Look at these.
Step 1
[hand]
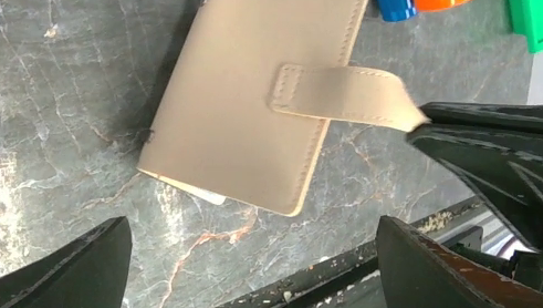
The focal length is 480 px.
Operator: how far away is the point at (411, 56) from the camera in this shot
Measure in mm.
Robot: 437 mm
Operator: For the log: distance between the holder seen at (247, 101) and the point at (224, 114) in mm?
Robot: 12 mm
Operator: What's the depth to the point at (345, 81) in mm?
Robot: 188 mm
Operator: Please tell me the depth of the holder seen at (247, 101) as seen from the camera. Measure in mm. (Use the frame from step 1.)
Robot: 210 mm
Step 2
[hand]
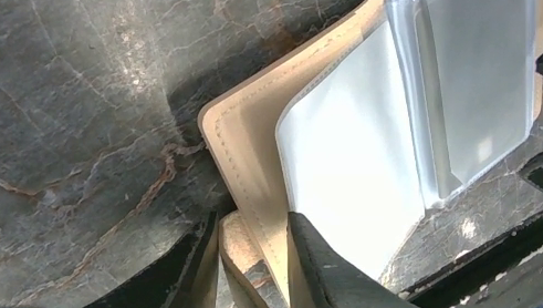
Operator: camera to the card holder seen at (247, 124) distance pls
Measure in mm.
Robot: 137 mm
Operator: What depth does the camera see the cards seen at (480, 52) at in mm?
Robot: 180 mm
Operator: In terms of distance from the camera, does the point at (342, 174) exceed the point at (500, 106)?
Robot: No
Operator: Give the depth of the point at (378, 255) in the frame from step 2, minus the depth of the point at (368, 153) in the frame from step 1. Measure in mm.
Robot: -213 mm
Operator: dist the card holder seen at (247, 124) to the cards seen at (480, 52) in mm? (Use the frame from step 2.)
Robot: 99 mm
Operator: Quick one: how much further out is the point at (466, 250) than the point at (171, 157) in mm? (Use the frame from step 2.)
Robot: 119 mm
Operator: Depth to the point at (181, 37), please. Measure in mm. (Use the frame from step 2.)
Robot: 127 mm
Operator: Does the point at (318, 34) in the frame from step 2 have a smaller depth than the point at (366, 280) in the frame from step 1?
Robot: Yes
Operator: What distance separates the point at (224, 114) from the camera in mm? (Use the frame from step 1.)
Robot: 212 mm
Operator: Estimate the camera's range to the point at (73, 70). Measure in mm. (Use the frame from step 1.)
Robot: 209 mm
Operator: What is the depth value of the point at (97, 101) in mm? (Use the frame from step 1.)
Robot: 220 mm
